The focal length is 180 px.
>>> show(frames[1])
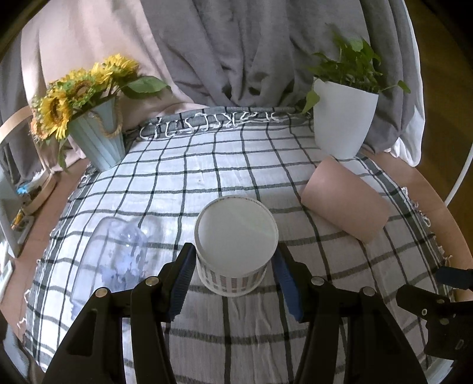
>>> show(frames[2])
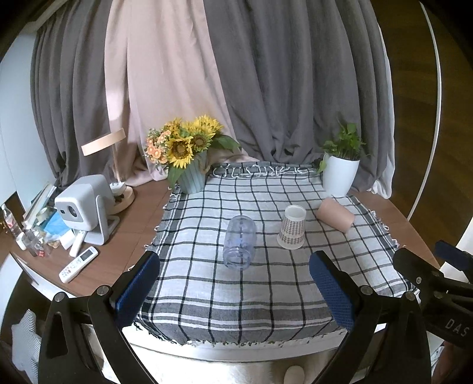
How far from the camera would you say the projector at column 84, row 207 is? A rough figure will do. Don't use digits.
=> thirty-seven centimetres
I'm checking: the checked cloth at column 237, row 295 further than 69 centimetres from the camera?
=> no
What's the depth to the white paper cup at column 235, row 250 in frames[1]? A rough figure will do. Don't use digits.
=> nine centimetres
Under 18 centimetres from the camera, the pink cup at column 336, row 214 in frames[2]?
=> no
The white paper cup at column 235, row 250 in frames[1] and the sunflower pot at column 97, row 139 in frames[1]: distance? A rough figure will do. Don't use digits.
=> forty centimetres
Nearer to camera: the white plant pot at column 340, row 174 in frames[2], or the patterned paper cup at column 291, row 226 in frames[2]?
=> the patterned paper cup
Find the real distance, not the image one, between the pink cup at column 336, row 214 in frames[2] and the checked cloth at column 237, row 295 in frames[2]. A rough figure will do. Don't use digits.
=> thirty-three centimetres
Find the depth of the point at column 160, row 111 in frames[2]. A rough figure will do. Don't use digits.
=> fifty-nine centimetres
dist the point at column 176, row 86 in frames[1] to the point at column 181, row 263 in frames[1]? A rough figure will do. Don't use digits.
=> fifty-two centimetres
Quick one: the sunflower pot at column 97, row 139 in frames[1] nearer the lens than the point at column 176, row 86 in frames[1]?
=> yes
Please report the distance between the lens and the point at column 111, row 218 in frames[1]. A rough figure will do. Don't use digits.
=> twenty-four centimetres
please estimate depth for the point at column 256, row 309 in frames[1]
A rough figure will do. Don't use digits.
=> fifteen centimetres
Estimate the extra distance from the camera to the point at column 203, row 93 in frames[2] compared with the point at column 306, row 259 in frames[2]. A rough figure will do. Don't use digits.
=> eighteen centimetres
